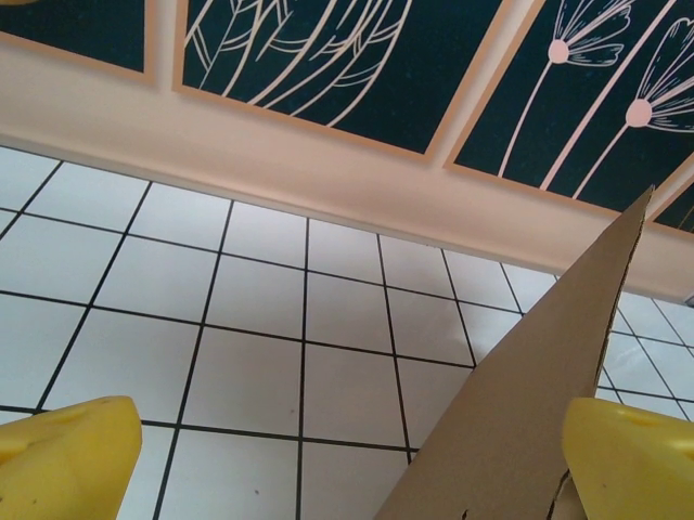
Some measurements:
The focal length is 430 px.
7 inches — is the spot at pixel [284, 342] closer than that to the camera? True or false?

False

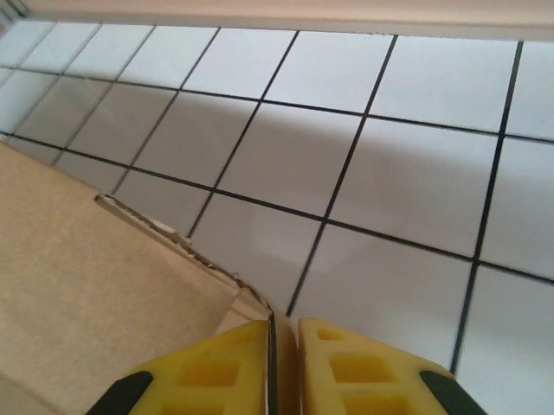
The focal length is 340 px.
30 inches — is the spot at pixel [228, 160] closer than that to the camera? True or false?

True

